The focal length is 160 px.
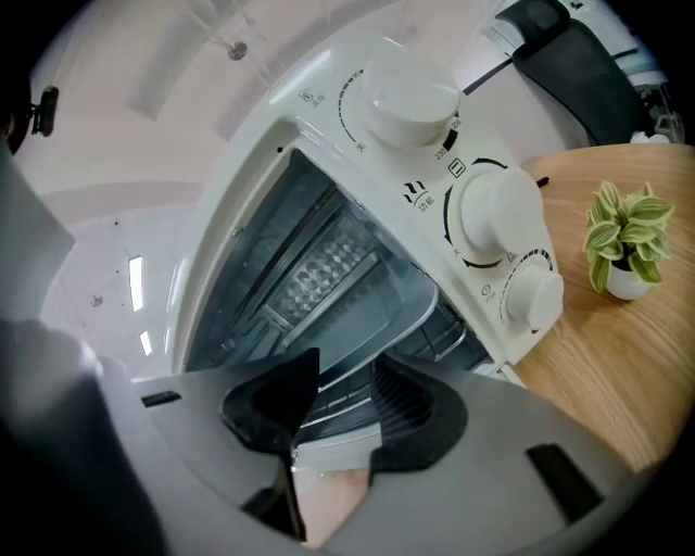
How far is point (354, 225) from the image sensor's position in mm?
303

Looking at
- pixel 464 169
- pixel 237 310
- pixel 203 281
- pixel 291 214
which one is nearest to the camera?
pixel 464 169

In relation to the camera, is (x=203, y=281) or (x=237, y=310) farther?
(x=237, y=310)

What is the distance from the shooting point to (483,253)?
0.065 m

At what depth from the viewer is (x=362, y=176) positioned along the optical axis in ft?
0.209

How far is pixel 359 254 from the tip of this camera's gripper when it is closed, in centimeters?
23.8

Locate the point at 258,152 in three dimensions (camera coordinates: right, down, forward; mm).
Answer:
(-41, -56, 61)

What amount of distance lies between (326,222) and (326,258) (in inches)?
3.50

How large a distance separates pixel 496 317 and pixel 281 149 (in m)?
0.152

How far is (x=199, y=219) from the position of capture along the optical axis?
0.230 ft

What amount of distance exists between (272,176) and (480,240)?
0.342 ft

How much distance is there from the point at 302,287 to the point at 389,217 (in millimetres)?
313

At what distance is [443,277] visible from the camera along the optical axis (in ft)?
0.250

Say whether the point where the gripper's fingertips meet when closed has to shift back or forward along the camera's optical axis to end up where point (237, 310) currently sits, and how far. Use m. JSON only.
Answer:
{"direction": "forward", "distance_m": 0.057}

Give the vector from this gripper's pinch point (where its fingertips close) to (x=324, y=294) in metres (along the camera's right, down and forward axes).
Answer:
(-0.042, -0.002, 0.252)

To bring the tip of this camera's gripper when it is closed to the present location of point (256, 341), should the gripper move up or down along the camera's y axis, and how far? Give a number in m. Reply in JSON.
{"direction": "down", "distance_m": 0.092}

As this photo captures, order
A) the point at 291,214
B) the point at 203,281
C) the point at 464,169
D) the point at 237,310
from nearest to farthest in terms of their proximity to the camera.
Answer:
the point at 464,169
the point at 203,281
the point at 291,214
the point at 237,310

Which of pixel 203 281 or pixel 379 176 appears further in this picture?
pixel 203 281

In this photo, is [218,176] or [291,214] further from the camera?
[291,214]

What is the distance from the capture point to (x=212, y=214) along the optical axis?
0.069 m

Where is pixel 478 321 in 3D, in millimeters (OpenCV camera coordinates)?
(82, 31, 84)

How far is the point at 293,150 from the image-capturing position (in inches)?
2.61

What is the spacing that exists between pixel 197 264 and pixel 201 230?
23 mm

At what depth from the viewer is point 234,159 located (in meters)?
0.060

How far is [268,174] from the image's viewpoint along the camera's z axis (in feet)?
0.229

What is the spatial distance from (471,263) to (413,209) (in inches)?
1.58

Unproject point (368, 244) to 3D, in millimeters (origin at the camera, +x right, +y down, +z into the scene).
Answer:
(44, -53, 317)
